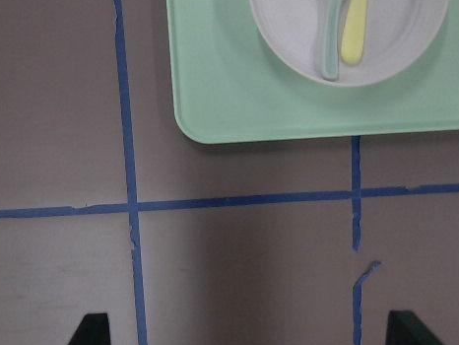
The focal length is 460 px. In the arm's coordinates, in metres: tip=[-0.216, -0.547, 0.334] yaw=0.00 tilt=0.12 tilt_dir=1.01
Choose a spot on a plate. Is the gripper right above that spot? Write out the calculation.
Plate: at (408, 7)
Where the gripper would land: (212, 215)
Offset right in the picture: about 0.207 m
Offset up in the picture: about 0.215 m
Picture right, in the arm's axes = (cos(yaw), sin(yaw)) = (cos(0.00), sin(0.00)) = (1.000, 0.000)
Picture up, in the arm's axes = (-sin(yaw), cos(yaw)) = (0.000, 1.000)
Move = offset right * picture right + offset up * picture up = 0.207 * (1.000, 0.000) + 0.215 * (0.000, 1.000) = (0.207, 0.215) m
Goal = tip + move = (-0.216, -0.547) + (0.207, 0.215) = (-0.009, -0.332) m
Length of the move = sqrt(0.207^2 + 0.215^2) = 0.298 m
Lined up (within 0.02 m)? 0.298 >= 0.02, so no
